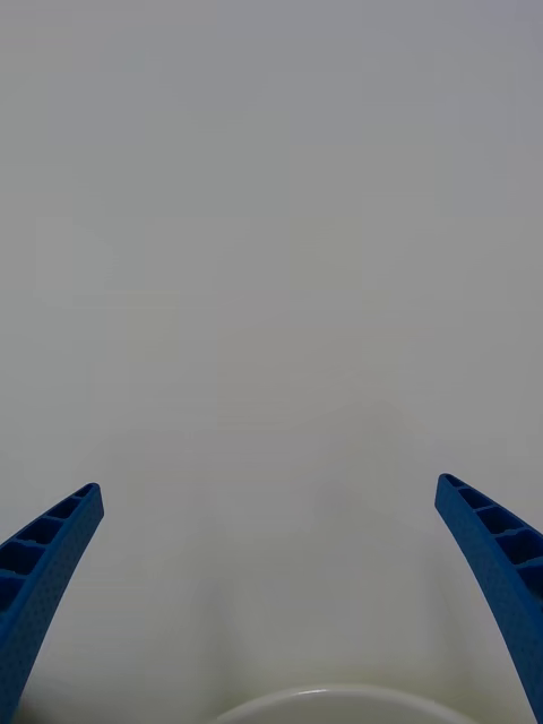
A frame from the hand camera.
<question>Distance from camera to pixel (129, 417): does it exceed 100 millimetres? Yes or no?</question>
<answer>Yes.</answer>
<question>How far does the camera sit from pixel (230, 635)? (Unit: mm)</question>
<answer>Approx. 227 millimetres.</answer>
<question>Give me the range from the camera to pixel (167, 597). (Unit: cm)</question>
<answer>Approx. 23.0 centimetres.</answer>
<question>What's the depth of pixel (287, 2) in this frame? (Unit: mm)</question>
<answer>Approx. 199 millimetres.</answer>
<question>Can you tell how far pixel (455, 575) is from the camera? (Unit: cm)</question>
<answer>Approx. 20.6 centimetres.</answer>
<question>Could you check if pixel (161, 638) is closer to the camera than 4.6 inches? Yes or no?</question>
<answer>No.</answer>
